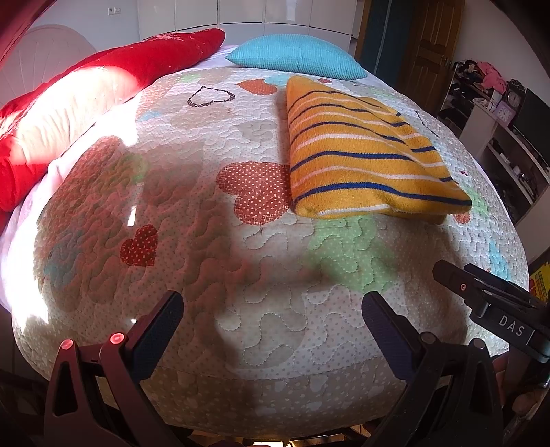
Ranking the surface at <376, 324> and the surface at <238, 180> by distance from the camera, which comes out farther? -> the surface at <238, 180>
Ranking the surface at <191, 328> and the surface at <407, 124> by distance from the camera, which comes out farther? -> the surface at <407, 124>
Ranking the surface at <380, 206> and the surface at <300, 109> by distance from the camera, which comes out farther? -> the surface at <300, 109>
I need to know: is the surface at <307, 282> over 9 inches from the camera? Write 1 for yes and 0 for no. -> 0
